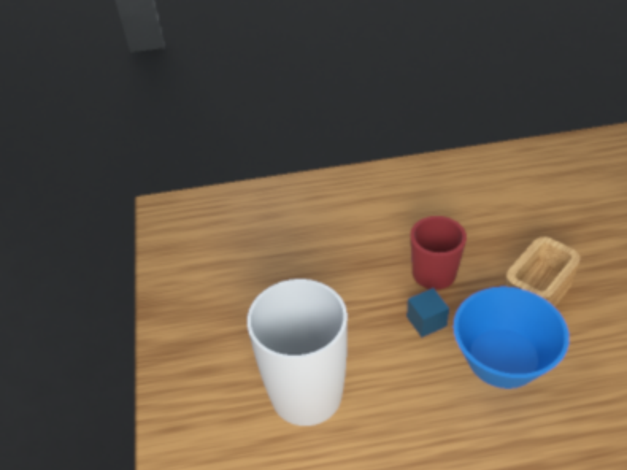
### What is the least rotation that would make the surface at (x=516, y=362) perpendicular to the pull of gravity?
0 deg.

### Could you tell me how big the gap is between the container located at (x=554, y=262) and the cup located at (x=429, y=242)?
2 in.

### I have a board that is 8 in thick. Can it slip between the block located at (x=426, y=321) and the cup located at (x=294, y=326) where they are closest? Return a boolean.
False

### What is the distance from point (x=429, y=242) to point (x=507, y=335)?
6 in.

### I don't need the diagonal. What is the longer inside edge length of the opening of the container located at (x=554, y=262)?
3 in.

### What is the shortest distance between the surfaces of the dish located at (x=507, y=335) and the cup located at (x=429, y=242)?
2 in.

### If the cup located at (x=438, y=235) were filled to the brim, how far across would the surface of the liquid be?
2 in.

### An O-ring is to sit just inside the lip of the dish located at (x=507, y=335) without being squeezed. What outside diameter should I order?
4 in.

